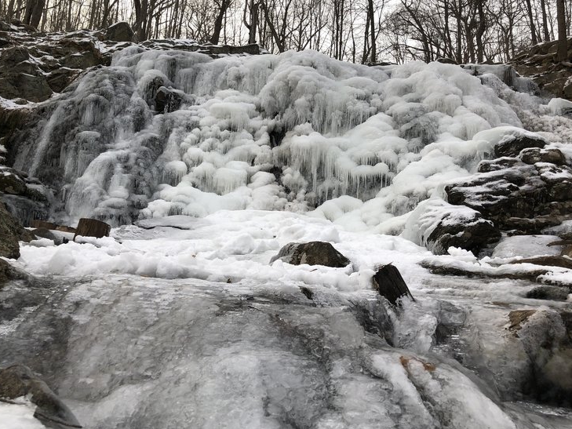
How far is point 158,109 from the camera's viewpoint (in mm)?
9878

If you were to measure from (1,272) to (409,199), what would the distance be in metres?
5.78

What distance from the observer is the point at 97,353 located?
1975mm

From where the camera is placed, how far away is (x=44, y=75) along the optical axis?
10817 millimetres

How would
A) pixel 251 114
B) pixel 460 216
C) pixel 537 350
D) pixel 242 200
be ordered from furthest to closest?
pixel 251 114
pixel 242 200
pixel 460 216
pixel 537 350

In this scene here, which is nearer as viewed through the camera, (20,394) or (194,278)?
(20,394)

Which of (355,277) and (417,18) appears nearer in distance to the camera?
(355,277)

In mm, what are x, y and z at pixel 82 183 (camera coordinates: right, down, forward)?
(-3656, -552, 7531)

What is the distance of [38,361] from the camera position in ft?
6.35

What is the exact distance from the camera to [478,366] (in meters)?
2.32

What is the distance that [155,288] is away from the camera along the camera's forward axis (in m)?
2.49

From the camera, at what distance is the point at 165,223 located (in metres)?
6.49

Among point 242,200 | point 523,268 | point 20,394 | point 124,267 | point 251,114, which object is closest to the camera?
point 20,394

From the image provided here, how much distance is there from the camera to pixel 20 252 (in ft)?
9.79

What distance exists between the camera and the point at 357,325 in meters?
2.19

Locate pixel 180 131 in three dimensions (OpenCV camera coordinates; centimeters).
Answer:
(-228, -180, 902)

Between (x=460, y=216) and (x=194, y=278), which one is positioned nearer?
(x=194, y=278)

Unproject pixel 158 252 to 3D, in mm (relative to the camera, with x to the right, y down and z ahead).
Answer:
(-1262, 381, 4159)

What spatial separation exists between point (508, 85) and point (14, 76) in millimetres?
12532

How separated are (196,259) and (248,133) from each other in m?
6.03

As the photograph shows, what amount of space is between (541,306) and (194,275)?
7.86 feet

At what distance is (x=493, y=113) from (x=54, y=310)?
8.78 m

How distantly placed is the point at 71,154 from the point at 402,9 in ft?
48.8
